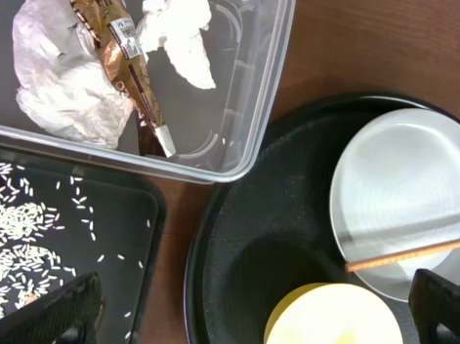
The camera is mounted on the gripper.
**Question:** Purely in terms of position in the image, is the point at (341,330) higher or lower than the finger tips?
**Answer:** lower

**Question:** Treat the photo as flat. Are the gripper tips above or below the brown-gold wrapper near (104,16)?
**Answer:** below

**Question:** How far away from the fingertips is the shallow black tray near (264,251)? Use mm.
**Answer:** approx. 201 mm

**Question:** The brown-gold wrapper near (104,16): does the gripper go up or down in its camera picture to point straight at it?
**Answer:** up

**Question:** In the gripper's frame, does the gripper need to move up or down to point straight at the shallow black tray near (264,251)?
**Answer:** down

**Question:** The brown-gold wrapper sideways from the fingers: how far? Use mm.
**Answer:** 116 mm to the left

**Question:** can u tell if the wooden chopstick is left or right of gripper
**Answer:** right

